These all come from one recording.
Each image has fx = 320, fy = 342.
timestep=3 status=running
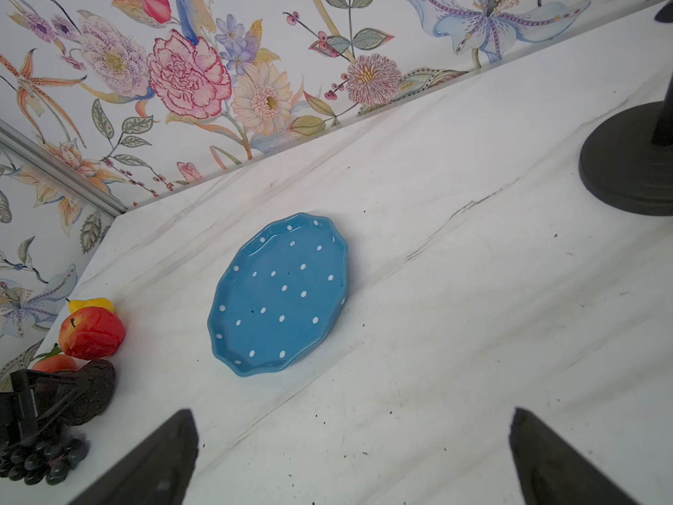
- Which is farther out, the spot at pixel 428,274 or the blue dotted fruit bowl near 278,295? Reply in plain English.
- My answer is the blue dotted fruit bowl near 278,295.
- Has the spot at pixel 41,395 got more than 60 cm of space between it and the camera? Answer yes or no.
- no
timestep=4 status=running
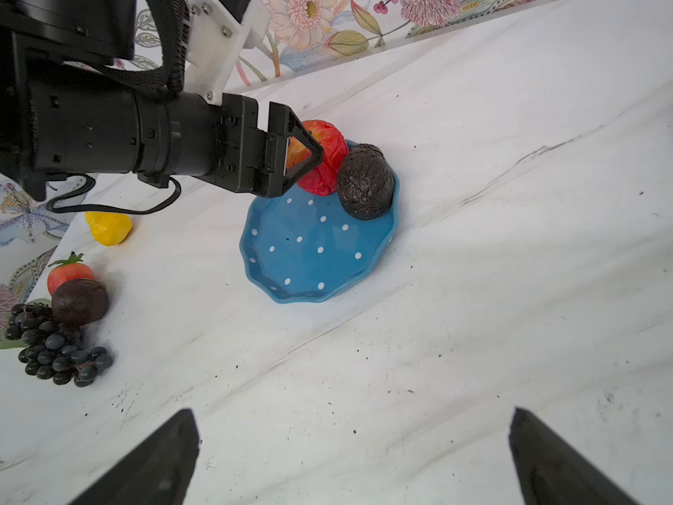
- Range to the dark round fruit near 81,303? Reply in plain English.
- The camera is 44.5 cm from the dark round fruit near 81,303.
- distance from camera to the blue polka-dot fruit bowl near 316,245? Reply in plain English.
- Roughly 35.6 cm.
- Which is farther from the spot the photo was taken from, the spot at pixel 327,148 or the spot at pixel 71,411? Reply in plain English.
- The more distant is the spot at pixel 71,411.
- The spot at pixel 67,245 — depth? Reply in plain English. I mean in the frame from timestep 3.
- Looks like 75.6 cm.
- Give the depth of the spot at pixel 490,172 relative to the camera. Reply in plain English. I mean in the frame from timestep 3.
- About 34.4 cm from the camera.
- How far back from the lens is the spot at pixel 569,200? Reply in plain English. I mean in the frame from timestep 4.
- Close to 27.1 cm.
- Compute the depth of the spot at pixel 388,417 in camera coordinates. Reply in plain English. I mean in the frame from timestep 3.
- Estimated at 26.9 cm.
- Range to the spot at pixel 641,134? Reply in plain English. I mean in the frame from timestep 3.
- 26.6 cm.
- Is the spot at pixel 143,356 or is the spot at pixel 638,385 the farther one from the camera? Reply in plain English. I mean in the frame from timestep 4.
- The spot at pixel 143,356 is further away.
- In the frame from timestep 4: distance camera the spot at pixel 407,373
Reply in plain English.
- Somewhere near 26.8 cm.
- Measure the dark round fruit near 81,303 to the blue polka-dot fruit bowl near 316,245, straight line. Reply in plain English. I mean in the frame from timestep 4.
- Just about 34.0 cm.
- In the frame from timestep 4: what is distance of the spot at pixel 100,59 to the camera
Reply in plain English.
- It's about 16.9 cm away.
